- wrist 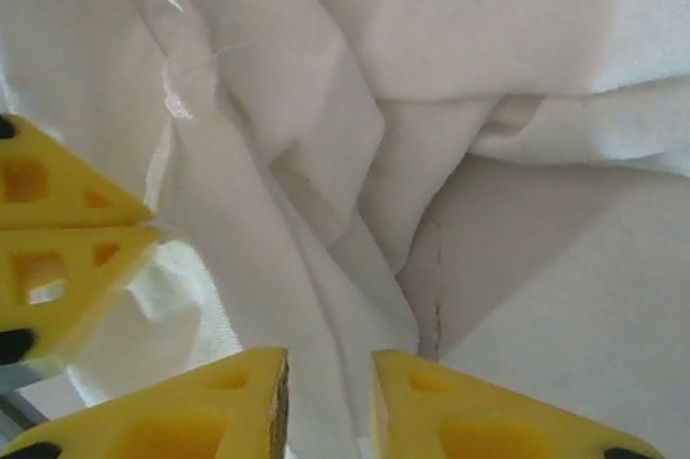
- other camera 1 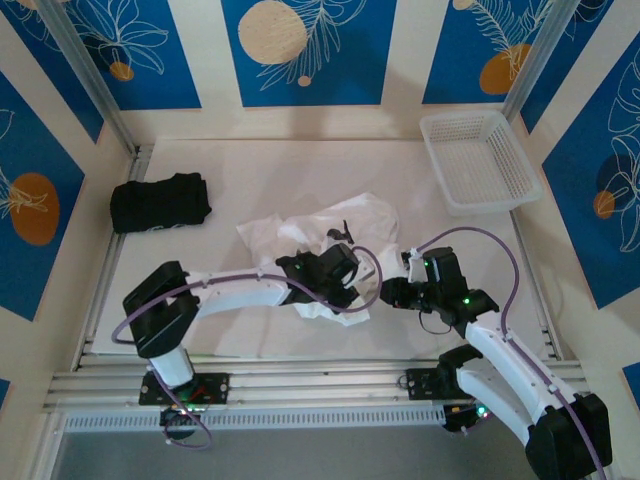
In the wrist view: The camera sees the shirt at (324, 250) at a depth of 0.157 metres.
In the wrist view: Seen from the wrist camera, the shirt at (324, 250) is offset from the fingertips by 0.001 metres left.
